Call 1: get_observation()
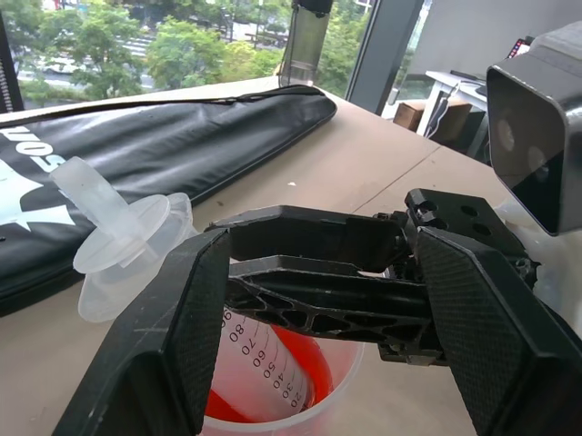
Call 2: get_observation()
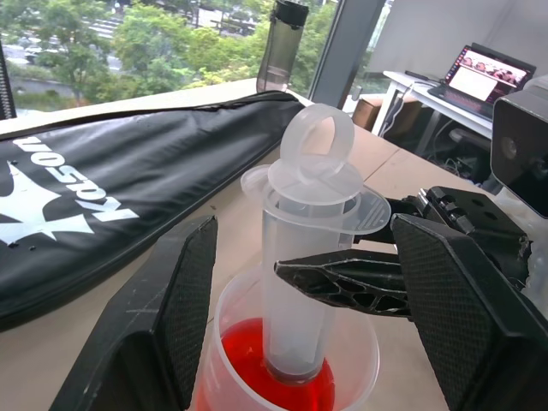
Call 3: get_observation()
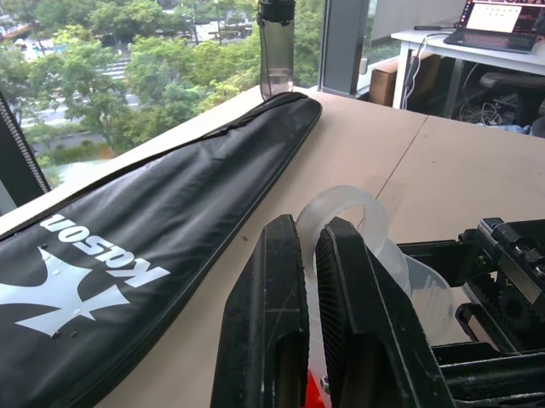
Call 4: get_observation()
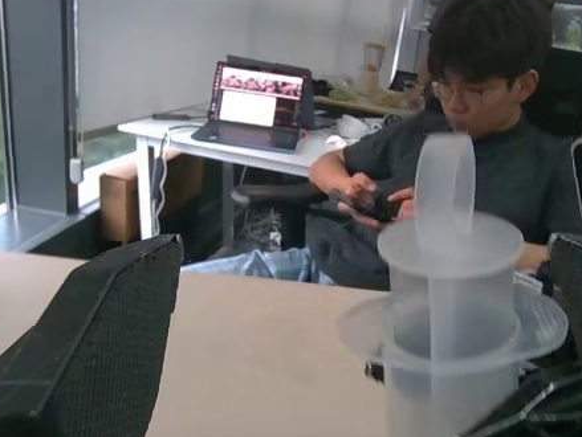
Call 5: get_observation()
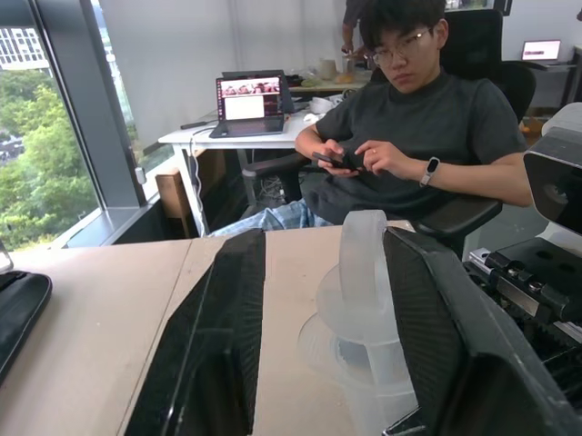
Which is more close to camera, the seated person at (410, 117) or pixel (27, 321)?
Pixel (27, 321).

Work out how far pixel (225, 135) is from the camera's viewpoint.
About 136.8 centimetres.

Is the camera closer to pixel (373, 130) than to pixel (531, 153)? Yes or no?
No.

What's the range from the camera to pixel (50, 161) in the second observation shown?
About 30.3 centimetres.

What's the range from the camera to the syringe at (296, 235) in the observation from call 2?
About 13.4 centimetres.

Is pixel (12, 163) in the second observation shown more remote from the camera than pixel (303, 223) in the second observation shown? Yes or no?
Yes.

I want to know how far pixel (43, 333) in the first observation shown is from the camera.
About 21.0 centimetres.

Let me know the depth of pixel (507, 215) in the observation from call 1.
About 13.1 centimetres.

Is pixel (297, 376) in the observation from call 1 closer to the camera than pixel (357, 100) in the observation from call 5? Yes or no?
Yes.

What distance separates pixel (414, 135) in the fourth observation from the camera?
About 110.0 centimetres.

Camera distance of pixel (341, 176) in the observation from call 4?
About 111.0 centimetres.

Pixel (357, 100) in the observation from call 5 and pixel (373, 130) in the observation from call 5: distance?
About 12.9 centimetres.

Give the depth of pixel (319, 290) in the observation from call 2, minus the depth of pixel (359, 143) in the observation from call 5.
-88.5 centimetres.

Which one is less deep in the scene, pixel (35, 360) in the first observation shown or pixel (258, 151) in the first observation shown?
Pixel (35, 360) in the first observation shown.

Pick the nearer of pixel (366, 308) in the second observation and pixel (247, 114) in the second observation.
Pixel (366, 308) in the second observation.

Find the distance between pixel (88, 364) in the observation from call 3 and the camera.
About 22.9 centimetres.

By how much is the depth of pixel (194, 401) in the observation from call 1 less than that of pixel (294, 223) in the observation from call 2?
6.4 centimetres.

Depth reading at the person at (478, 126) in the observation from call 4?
About 97.7 centimetres.

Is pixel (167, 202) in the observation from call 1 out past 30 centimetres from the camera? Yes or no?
No.

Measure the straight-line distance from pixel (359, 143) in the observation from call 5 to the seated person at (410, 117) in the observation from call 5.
About 15.2 centimetres.

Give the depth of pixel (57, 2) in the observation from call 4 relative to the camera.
About 131.1 centimetres.

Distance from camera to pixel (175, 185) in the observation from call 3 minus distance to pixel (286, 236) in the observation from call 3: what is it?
About 28.7 centimetres.

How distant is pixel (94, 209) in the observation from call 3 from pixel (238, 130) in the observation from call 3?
About 21.4 centimetres.

